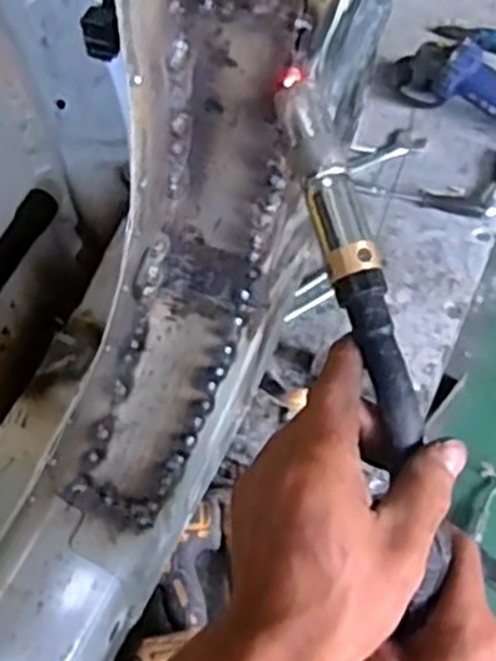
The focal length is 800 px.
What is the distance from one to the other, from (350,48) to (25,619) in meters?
0.36

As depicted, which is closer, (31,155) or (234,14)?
(234,14)

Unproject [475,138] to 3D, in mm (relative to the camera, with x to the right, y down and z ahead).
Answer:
(351, -298, 1330)

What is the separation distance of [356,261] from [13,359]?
1.239ft

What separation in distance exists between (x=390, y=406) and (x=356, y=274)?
6.0 cm

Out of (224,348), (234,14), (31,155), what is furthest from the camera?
(31,155)

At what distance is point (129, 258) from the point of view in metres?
0.44

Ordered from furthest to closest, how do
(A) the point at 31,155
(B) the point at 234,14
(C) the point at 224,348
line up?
(A) the point at 31,155, (C) the point at 224,348, (B) the point at 234,14

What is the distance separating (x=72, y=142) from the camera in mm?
658

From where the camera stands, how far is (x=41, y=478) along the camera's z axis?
0.44 metres

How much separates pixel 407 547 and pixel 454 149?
1097 millimetres

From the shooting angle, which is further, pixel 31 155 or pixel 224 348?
pixel 31 155

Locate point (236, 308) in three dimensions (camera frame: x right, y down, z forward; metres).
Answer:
(-0.009, -0.012, 0.491)

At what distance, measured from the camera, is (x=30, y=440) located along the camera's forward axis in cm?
49.6

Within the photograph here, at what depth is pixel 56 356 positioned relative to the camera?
54.3cm

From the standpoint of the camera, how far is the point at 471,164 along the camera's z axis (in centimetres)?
130.6

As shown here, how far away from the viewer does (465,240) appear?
122.0 cm

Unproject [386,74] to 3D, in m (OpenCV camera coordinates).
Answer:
(0.221, -0.416, 1.381)

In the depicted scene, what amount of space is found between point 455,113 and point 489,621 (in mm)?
1117

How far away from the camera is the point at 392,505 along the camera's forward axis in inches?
12.95

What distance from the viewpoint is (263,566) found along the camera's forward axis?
0.32 m

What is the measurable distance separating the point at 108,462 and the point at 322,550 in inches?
8.58
